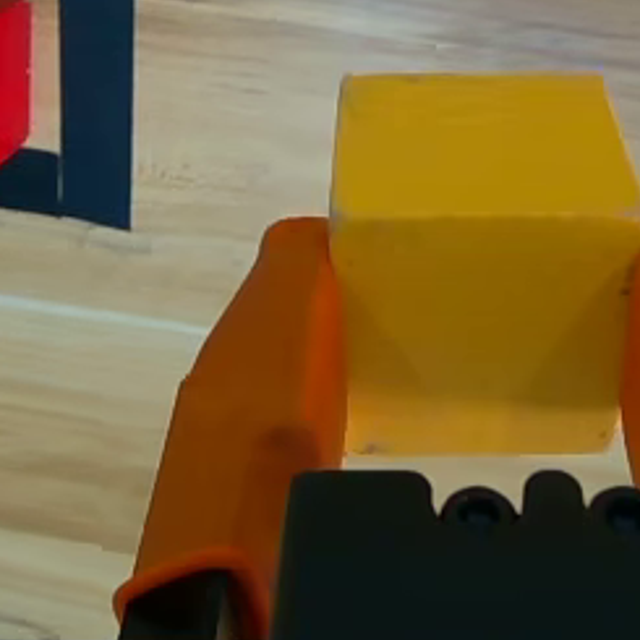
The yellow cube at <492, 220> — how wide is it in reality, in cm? 3.8 centimetres
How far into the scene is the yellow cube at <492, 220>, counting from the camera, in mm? 127 millimetres
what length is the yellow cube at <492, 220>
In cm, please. 5.5 centimetres
